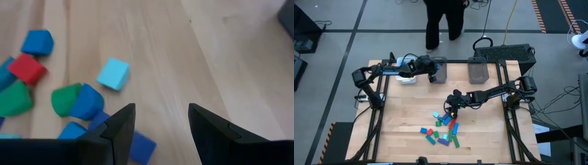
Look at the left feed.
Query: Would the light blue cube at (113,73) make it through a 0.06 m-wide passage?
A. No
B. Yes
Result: B
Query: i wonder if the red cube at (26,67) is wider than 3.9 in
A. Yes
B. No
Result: B
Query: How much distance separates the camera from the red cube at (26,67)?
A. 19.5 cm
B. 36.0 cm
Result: A
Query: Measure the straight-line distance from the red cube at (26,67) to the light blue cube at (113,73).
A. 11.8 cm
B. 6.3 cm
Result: A
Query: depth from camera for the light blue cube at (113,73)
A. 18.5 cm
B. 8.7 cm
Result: A
